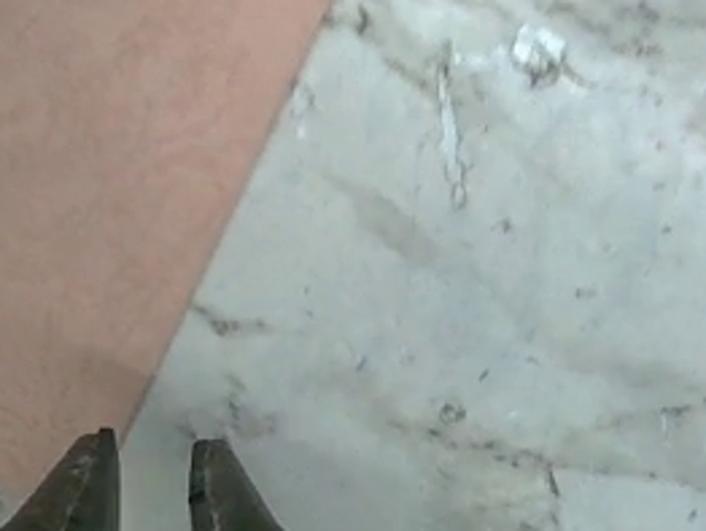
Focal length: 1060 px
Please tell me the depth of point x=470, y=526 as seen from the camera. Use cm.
Close to 17.7 cm.
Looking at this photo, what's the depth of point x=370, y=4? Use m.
The camera is 0.158 m from point x=370, y=4.
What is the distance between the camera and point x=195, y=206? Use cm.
The camera is 15.9 cm from point x=195, y=206.
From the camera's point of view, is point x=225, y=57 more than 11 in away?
No.
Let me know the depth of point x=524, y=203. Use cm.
Approximately 16.7 cm.
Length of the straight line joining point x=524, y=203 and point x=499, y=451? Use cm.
They're about 4.0 cm apart.
